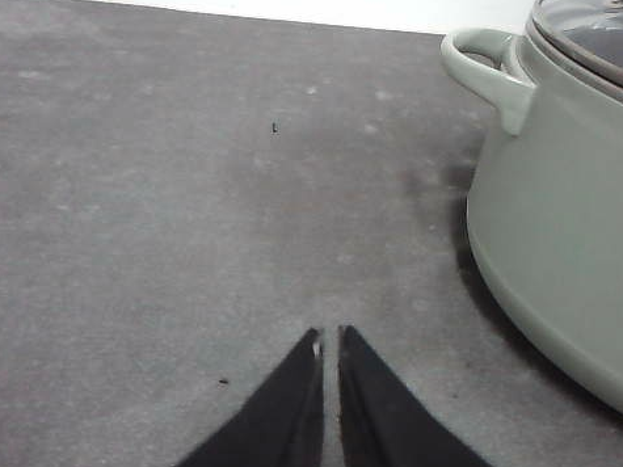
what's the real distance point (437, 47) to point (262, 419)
About 64 cm

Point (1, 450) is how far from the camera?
About 23 cm

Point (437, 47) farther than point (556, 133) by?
About 43 cm

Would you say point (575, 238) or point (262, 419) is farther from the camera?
Point (575, 238)

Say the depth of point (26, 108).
About 46 cm

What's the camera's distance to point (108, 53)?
About 57 cm

